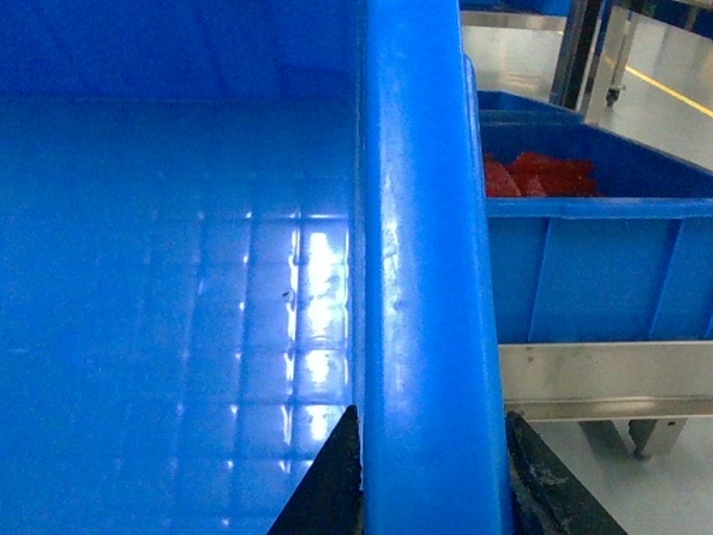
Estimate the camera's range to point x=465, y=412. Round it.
about 7cm
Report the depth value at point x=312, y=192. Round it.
about 26cm
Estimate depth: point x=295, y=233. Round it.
about 26cm
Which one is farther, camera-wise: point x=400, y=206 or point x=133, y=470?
point x=133, y=470
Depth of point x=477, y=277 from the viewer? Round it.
about 8cm
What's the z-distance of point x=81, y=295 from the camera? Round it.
about 25cm
